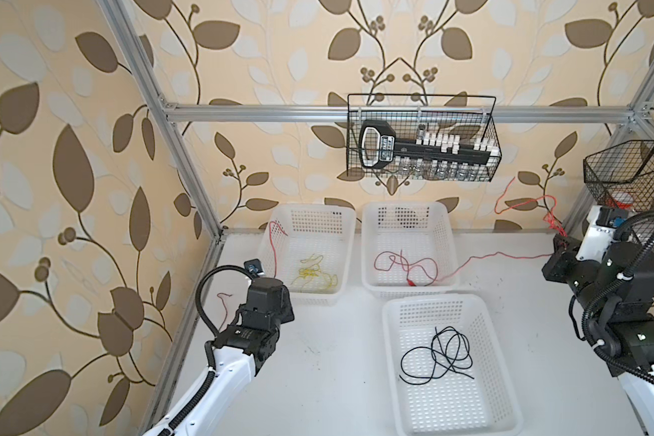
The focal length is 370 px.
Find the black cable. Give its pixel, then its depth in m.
(448, 352), 0.933 m
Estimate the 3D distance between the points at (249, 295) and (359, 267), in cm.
41.5
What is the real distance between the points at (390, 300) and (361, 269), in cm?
12.4
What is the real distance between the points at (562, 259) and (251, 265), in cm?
56.0
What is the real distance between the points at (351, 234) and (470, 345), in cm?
45.2
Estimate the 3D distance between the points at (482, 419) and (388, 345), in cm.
27.3
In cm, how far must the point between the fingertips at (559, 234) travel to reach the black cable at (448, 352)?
40.1
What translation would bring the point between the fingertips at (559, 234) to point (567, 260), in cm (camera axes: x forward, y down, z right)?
-8.8, 5.0, -3.2
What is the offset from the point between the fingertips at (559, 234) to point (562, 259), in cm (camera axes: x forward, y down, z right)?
-8.8, 4.9, -4.0
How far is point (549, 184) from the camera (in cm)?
111.1
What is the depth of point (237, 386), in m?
0.541
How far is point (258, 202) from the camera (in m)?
1.174
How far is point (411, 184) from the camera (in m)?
1.114
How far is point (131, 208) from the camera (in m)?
0.844
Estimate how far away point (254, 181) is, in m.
1.107
